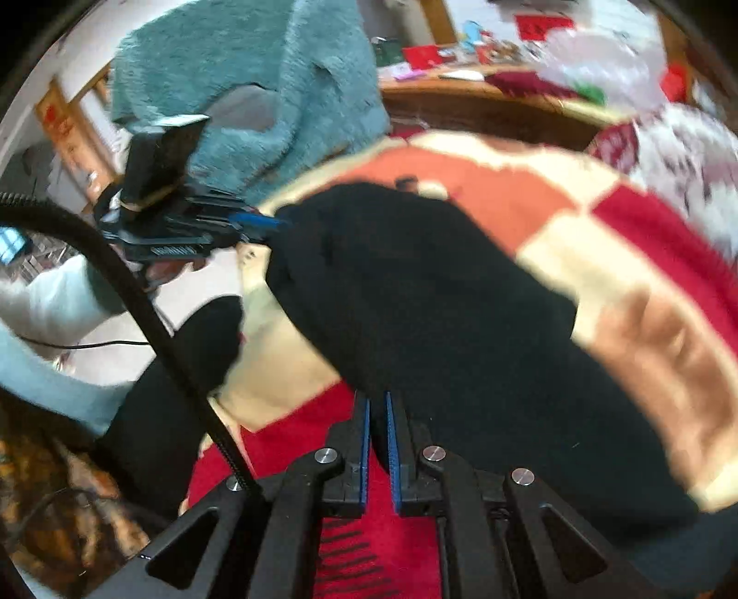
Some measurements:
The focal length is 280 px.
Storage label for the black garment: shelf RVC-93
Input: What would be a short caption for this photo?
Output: Gripper over dark fabric on a bed
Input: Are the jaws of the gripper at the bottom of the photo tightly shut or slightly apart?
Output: The jaws are slightly apart, with a narrow gap between them.
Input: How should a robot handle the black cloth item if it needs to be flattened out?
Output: Pinch it gently by its edges and pull it smoothly outward so that it doesn't bunch up.
Input: Check whether the distance from the camera to the pants @ (438, 300) is below 8 centimetres. (yes/no)
Output: No
Input: Measure the straight-line distance from the point @ (485, 106) to the pants @ (438, 300).
Output: Around 82 centimetres
Input: Tell me which of the point @ (485, 106) and the surface at (442, 356) is more distant from the lens.
Output: The point @ (485, 106)
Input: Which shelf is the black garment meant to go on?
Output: The black garment is meant to go on shelf RVC-93.
Input: the surface at (419, 393) or the surface at (419, 305) nearer to camera
Output: The surface at (419, 393)
